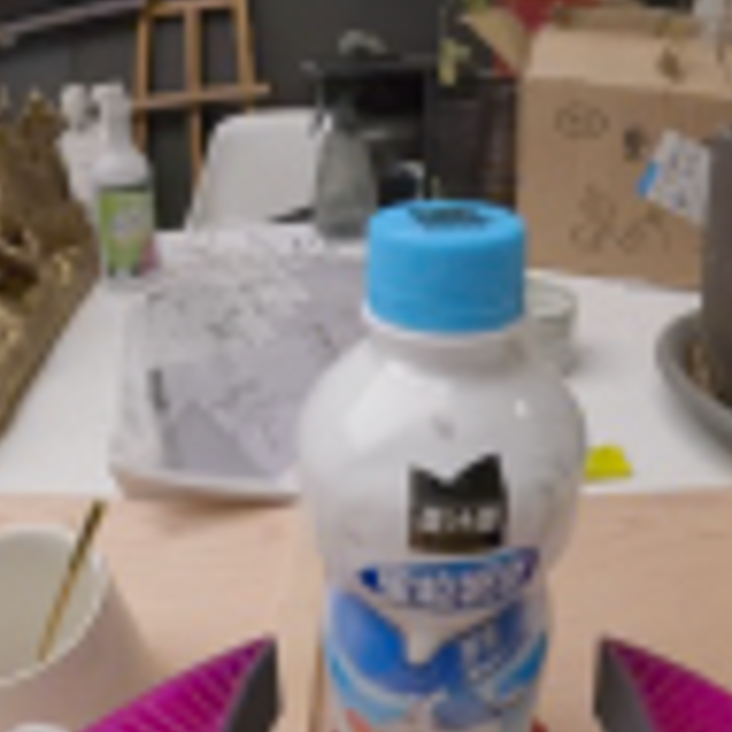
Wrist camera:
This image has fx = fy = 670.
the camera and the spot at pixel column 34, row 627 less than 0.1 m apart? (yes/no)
No
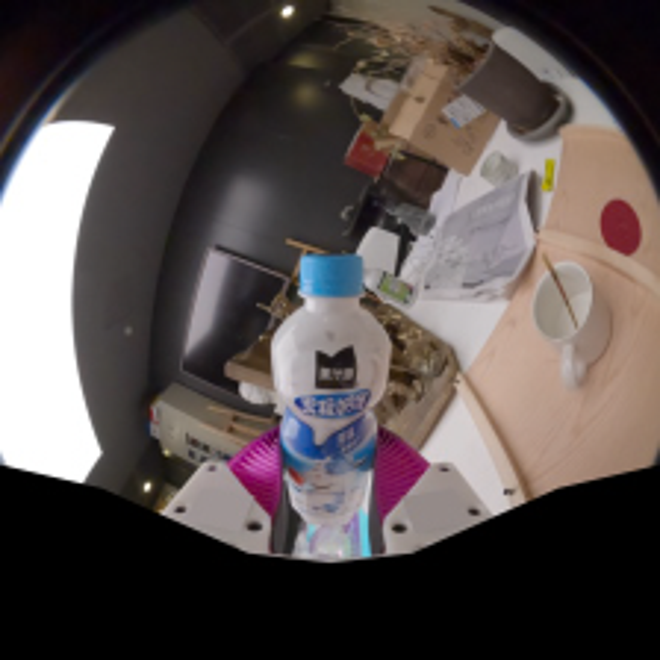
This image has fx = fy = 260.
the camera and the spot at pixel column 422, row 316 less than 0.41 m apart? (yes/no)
No
